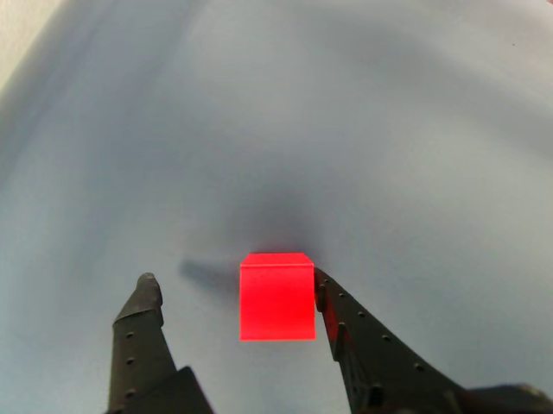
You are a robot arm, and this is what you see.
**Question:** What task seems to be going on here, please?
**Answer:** Grasping or releasing a red cube.

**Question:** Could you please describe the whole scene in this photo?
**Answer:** A bright red cube sits between two black gripper fingers, close to the right-hand one. Beneath them is a plain, smooth grey-blue surface with soft shadows. A beige area shows in the top left corner.

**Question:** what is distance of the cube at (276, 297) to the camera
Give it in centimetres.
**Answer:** 10.4 cm

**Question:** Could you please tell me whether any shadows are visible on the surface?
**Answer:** Yes, there are.

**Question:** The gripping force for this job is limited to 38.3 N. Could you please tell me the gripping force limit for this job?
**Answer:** The gripping force limit is 38.3 N.

